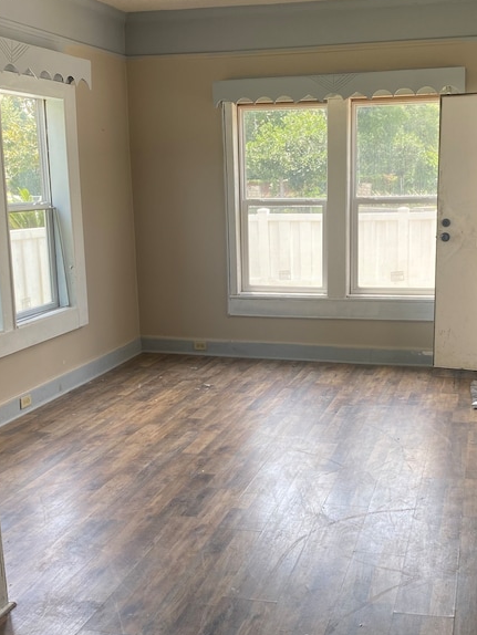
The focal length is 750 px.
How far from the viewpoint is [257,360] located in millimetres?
6154

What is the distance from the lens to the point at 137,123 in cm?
621

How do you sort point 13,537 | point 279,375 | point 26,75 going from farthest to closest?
point 279,375, point 26,75, point 13,537

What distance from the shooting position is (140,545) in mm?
3074

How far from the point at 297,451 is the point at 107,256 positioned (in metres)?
2.58

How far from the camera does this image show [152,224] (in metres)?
6.31

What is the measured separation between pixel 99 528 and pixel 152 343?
3.31 meters

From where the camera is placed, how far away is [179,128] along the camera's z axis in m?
6.11

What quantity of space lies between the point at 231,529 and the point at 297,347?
3.03m

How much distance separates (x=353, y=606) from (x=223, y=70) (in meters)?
4.47

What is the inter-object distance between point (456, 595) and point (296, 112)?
4152 millimetres

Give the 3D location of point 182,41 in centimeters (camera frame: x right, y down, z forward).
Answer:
(-43, -214, 595)

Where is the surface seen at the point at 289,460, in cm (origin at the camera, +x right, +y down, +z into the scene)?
(27, 76, 395)

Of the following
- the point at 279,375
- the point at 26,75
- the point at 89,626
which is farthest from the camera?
the point at 279,375

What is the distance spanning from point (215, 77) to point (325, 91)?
909mm

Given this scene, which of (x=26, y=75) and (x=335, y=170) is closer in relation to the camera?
(x=26, y=75)

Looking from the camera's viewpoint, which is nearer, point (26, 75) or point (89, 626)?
point (89, 626)

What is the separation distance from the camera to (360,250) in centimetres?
587

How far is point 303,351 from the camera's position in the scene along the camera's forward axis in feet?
20.0

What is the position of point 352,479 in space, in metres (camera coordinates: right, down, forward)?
(0.56, 0.80, 3.66)

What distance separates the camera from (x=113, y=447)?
13.9 feet

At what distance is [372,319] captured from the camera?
587 centimetres

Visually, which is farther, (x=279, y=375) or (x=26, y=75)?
(x=279, y=375)
